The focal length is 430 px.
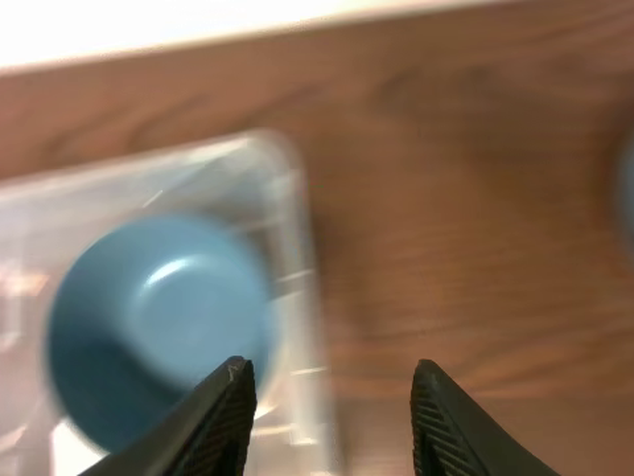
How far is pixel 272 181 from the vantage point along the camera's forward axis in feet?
1.30

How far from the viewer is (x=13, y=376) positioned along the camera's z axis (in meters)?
0.40

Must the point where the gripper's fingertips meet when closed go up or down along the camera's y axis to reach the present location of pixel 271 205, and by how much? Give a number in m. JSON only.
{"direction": "up", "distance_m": 0.064}

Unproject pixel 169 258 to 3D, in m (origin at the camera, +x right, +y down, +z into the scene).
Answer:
(-0.118, 0.016, 0.347)

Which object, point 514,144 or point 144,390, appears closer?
point 144,390

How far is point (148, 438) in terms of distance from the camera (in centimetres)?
6.6

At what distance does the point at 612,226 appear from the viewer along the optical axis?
13.35 inches

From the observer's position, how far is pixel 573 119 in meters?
0.36

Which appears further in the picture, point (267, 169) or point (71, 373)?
point (267, 169)

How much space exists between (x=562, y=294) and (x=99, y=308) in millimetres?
357

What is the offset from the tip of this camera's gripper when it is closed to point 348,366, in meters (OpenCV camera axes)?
(0.024, 0.071, 0.257)

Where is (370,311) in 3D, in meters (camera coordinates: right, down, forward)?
(0.045, 0.061, 0.359)

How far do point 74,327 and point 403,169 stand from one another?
287mm

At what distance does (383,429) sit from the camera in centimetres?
33.8

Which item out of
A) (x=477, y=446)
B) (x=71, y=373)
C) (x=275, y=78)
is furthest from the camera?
(x=275, y=78)

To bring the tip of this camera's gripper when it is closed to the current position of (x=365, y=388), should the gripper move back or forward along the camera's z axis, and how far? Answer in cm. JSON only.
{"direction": "forward", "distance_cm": 25.2}

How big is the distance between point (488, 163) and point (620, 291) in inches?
5.71

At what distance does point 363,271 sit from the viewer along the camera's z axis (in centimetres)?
36.6

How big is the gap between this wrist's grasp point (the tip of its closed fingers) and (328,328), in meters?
0.27

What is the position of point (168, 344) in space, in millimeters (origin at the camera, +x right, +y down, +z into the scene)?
(-120, 86, 349)

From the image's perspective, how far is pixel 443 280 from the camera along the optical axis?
0.35 metres

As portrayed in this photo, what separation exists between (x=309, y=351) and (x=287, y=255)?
0.275 ft

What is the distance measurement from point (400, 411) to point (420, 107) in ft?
0.86

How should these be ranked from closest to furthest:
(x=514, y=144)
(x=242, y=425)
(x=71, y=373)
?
1. (x=242, y=425)
2. (x=71, y=373)
3. (x=514, y=144)

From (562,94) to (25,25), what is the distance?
492 millimetres

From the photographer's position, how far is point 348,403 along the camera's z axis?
347 millimetres
